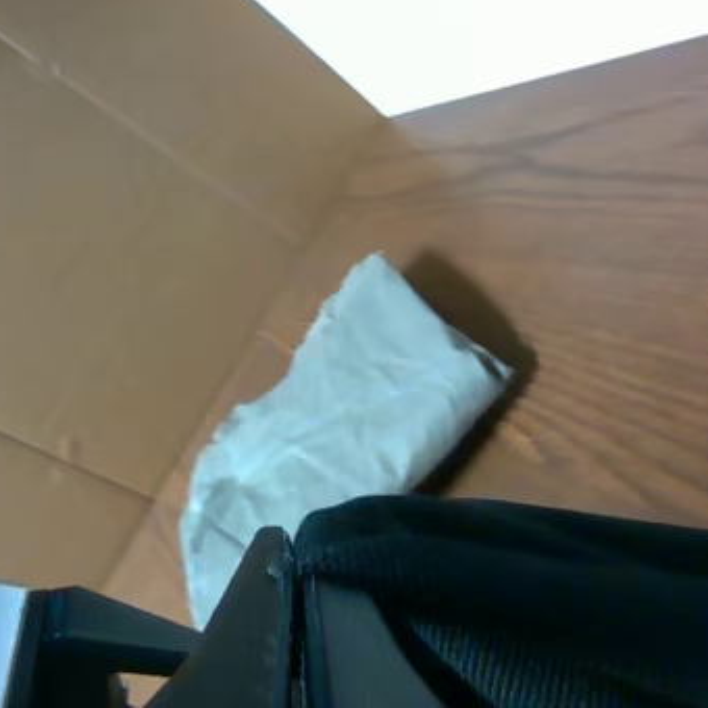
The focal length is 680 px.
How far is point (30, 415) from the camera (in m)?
0.780
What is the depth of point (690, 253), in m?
0.416
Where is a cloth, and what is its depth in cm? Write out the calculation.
Pixel: (344, 436)
Opposite edges: (192, 603), (437, 317)
Size in pixels = sqrt((437 - 192)^2 + (603 - 317)^2) = 377 px
Real size ≈ 26.7 cm
Distance from the camera = focal length * real size / size in pixels = 680 * 26.7 / 377 = 48.2 cm
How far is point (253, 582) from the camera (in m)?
0.074
